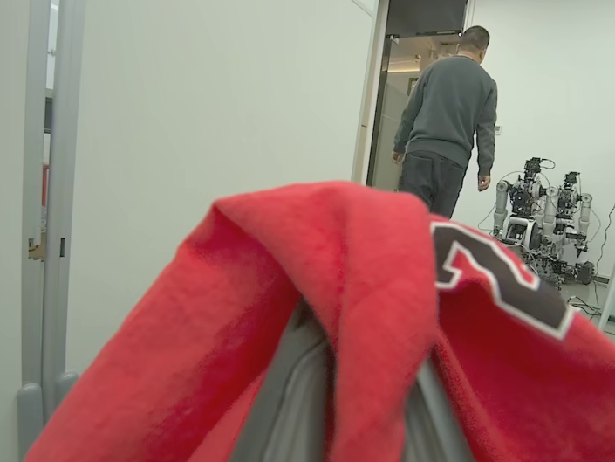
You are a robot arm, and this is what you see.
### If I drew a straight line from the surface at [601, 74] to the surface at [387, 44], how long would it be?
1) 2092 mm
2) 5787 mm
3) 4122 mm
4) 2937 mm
1) 2092 mm

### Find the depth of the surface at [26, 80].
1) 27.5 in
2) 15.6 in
1) 27.5 in

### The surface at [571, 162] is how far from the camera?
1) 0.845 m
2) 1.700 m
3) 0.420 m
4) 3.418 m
4) 3.418 m

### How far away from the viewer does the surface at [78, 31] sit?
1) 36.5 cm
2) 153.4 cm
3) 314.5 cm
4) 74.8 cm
4) 74.8 cm

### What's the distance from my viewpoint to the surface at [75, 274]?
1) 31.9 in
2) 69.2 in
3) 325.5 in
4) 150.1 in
1) 31.9 in

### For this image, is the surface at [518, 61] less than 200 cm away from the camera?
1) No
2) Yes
1) No

